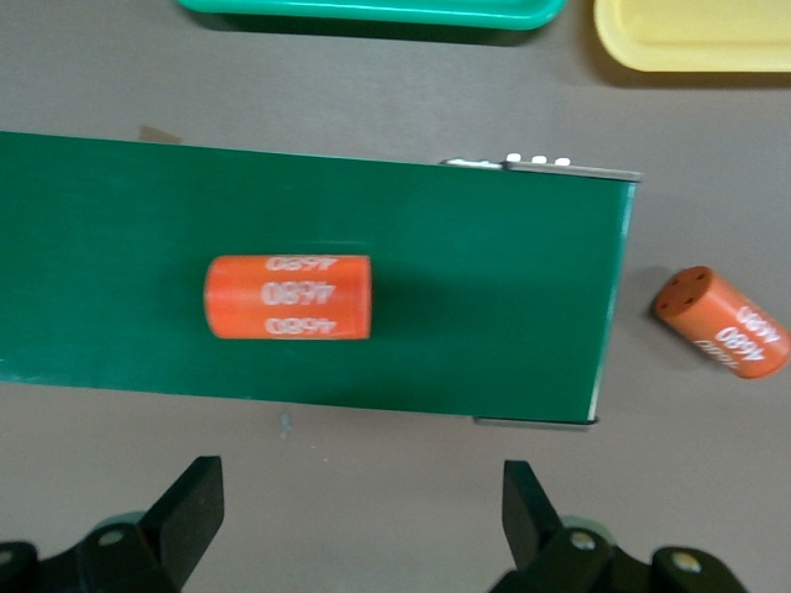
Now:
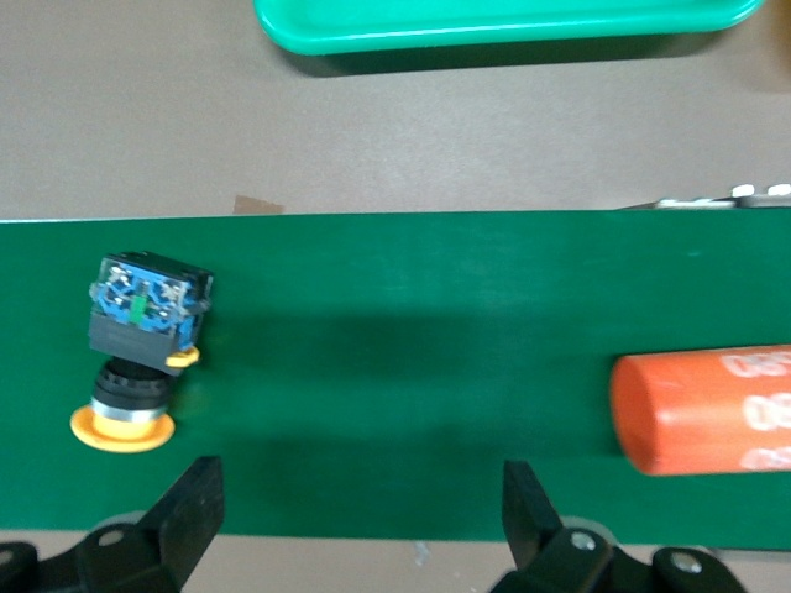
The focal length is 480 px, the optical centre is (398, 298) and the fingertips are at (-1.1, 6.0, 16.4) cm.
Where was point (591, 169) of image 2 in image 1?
[431, 131]
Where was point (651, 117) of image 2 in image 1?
[480, 93]
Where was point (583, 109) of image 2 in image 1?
[428, 81]
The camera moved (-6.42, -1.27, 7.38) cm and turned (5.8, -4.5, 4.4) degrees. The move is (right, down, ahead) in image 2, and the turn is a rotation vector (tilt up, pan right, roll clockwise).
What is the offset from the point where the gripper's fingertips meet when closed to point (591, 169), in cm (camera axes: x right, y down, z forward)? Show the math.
Same point in image 1: (431, 131)
Lens distortion: small
Corrected for the turn = (431, 131) rotated by (-5.8, 4.5, -4.4) degrees = (457, 179)
Disparity in x = 457 - 591 = -134 px
Pixels from centre = 457 - 398 = 59 px
Depth = (focal length * move right - pixels from centre * move ahead) / disparity = (480 * (-6.42) - 59 * 7.38) / (-134) = (-3081.6 - 435.42) / (-134) = -3517.02 / (-134) = 26.2 cm
Right of the camera = (x - centre x) * depth / focal length = (591 - 398) * 26.2 / 480 = 10.5 cm
Down from the camera = (y - centre y) * depth / focal length = (169 - 298) * 26.2 / 480 = -7.0 cm
From the fingertips = (right, down, depth) - fingertips = (10.5, -7.0, 26.2) - (-1.1, 6.0, 16.4) = (11.6, -13.0, 9.8) cm
Would the fingertips close on that exact spot? no
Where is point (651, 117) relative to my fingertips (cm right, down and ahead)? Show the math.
Same point in image 1: (480, 93)
Lens distortion: small
Corrected for the turn = (480, 93) rotated by (-5.8, 4.5, -4.4) degrees = (502, 139)
Disparity in x = 502 - 651 = -149 px
Pixels from centre = 502 - 398 = 104 px
Depth = (focal length * move right - pixels from centre * move ahead) / disparity = (480 * (-6.42) - 104 * 7.38) / (-149) = (-3081.6 - 767.52) / (-149) = -3849.12 / (-149) = 25.8 cm
Right of the camera ≈ 13.8 cm
Down from the camera ≈ -9.8 cm
From the fingertips = (right, down, depth) - fingertips = (13.8, -9.8, 25.8) - (-1.1, 6.0, 16.4) = (14.9, -15.8, 9.4) cm
Would the fingertips close on that exact spot? no
